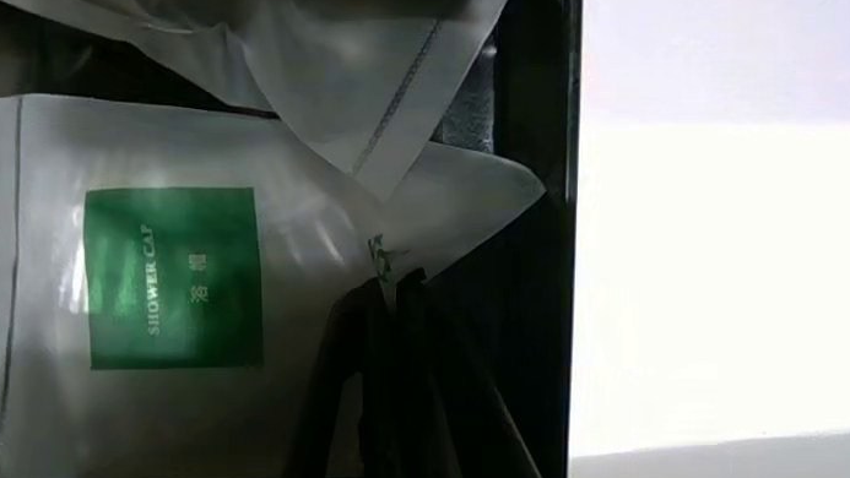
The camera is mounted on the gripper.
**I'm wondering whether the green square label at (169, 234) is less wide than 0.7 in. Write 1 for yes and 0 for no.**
0

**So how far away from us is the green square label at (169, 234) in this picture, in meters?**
0.144

